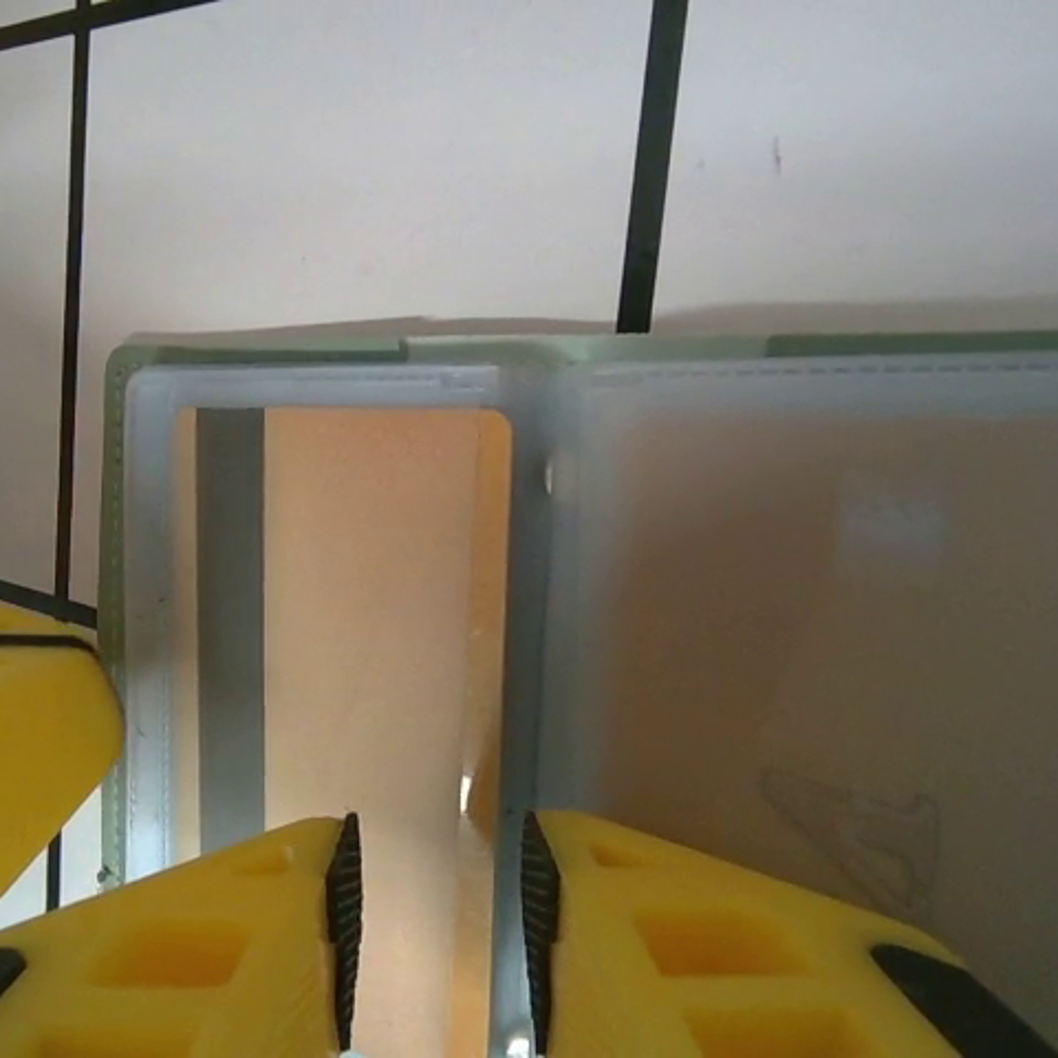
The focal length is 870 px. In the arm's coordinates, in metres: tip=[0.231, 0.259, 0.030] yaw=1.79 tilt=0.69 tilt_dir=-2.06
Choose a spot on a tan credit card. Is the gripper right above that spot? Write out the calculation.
Tan credit card: pixel (378, 596)
Where the gripper would land: (496, 823)
Offset right in the picture ≈ -0.015 m
Offset up in the picture ≈ 0.027 m
Picture right, in the arm's axes = (cos(yaw), sin(yaw)) = (cos(1.79), sin(1.79)) = (-0.217, 0.976)
Picture up, in the arm's axes = (-sin(yaw), cos(yaw)) = (-0.976, -0.217)
Move = offset right × picture right + offset up × picture up = -0.015 × (-0.217, 0.976) + 0.027 × (-0.976, -0.217) = (-0.023, -0.020) m
Target = tip + move = (0.231, 0.259) + (-0.023, -0.020) = (0.208, 0.239) m
Length of the move = √((-0.023)² + (-0.020)²) = 0.030 m
Lined up (within 0.02 m)? 0.030 ≥ 0.02, so no
